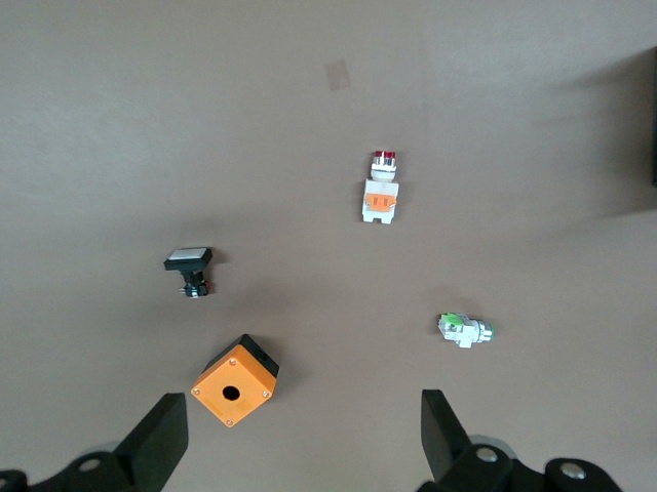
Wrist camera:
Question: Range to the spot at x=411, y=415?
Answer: approximately 22.3 in

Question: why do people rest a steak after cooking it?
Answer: resting lets the juices settle back into the meat so less runs out when you cut it.

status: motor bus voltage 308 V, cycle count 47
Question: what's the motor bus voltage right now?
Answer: the motor bus voltage is 308 V.

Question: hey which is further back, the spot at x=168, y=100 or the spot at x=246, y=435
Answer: the spot at x=246, y=435

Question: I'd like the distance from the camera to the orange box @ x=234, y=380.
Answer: approximately 18.9 in

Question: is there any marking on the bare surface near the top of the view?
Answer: yes, there's a faint, slightly darker four-sided patch there.

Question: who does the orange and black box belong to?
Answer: i can't tell who owns it from a photo.

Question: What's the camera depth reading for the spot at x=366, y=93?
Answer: approximately 17.7 in

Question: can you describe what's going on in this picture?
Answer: a few small parts that look like electrical components are spread out on a plain greyish surface, including an orange and black box, two mostly white pieces and a black piece with a grey top. two dark gripper fingers reach in from the bottom edge.

